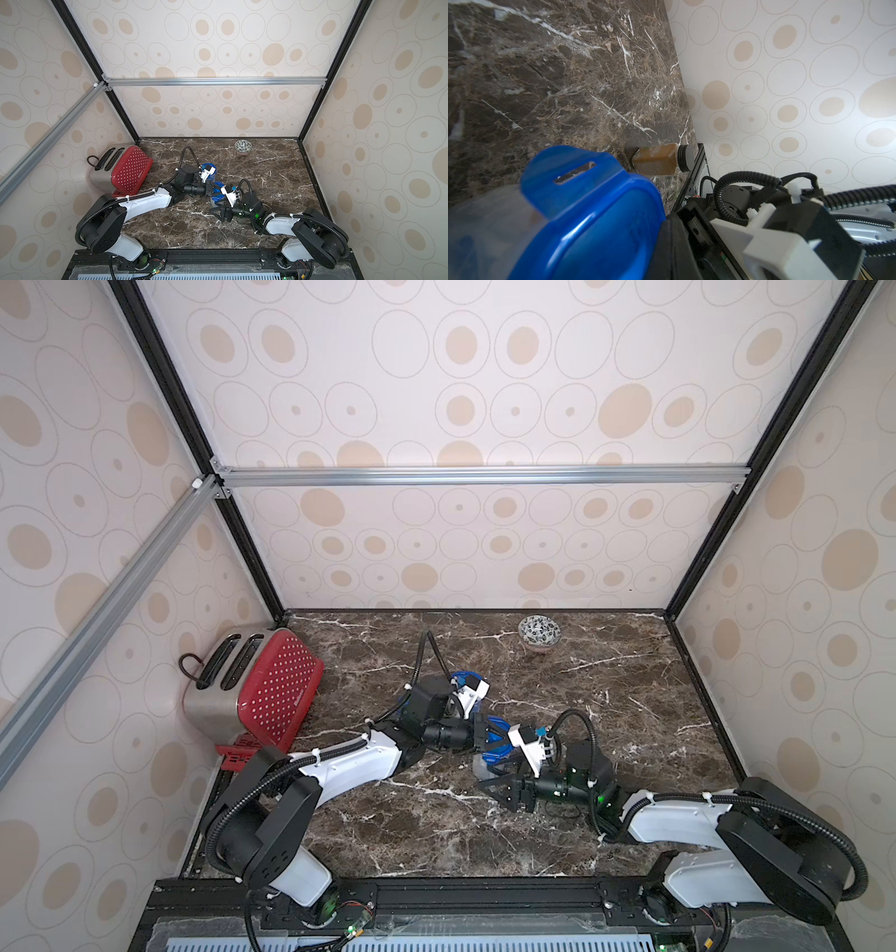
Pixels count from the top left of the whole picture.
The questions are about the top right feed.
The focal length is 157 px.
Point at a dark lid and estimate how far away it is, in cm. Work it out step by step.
Position in the image: (686, 158)
Edges: (684, 145), (686, 171)
Span in pixels = sqrt((686 - 684)^2 + (171 - 145)^2) = 26 px
Real span ≈ 3.9 cm
Distance = focal length * real span / span in pixels = 157 * 3.9 / 26 = 23.5 cm
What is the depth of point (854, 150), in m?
0.52
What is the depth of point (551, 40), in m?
0.19
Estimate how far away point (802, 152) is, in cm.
57.2
